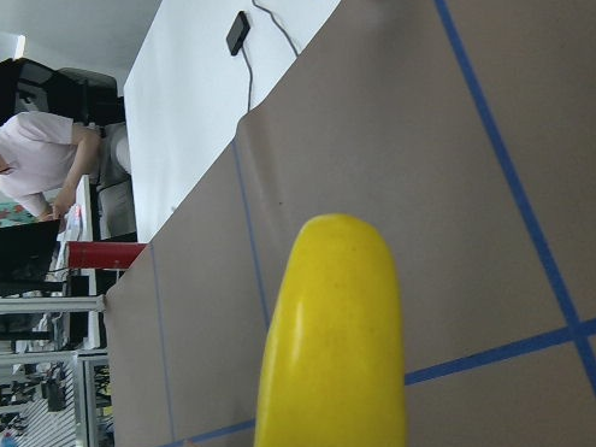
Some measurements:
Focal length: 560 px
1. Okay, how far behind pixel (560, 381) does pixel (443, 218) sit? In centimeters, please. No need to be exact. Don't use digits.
Nine centimetres.
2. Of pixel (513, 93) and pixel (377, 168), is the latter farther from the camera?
Yes.
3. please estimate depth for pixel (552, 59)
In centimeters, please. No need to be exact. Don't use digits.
Forty-one centimetres.
